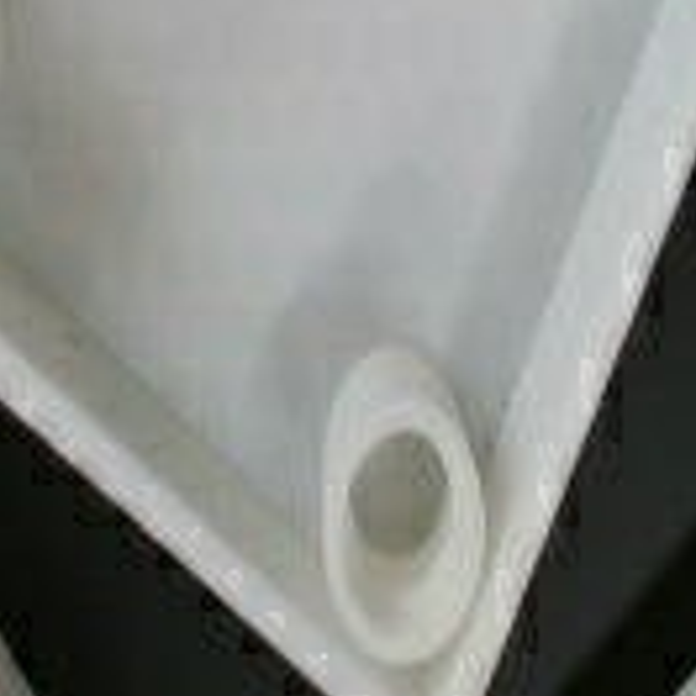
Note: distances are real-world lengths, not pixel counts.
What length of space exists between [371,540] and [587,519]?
0.170ft

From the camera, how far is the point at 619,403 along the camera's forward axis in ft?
0.638

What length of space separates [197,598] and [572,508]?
0.090 meters

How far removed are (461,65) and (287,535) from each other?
0.230 ft

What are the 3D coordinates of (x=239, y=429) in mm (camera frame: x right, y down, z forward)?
(-25, 11, 190)

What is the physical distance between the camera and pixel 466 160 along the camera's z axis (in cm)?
18.4

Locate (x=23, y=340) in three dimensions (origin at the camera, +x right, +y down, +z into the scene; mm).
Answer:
(-64, -1, 165)

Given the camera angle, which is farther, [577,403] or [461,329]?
[461,329]

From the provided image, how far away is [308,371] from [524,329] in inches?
1.95

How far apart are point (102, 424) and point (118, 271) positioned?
0.026 m

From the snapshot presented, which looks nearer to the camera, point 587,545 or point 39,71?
point 39,71

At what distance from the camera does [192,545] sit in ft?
0.538

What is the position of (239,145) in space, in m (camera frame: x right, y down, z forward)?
(-0.023, -0.025, 0.181)

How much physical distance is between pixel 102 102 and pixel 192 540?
0.057 metres

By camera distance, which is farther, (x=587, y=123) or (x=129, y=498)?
(x=587, y=123)

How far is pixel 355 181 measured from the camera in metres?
0.184

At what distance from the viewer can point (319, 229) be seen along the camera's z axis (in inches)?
7.27

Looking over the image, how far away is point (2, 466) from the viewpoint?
0.618 feet

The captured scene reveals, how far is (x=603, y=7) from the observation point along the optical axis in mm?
181

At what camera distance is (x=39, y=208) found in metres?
0.181

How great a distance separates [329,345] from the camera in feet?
0.618
